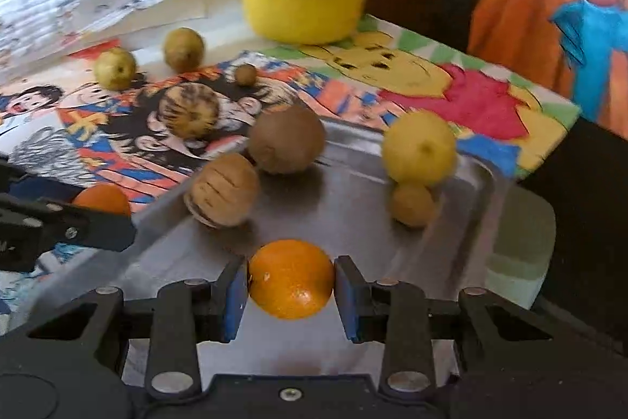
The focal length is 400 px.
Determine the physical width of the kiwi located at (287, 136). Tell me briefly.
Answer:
Looks like 5.7 centimetres.
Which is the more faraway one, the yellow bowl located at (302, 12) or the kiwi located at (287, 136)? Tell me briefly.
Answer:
the yellow bowl
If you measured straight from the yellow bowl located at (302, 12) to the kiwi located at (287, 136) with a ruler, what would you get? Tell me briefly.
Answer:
Roughly 28.2 centimetres in a straight line.
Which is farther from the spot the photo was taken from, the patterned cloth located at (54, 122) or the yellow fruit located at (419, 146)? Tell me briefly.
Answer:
That would be the patterned cloth.
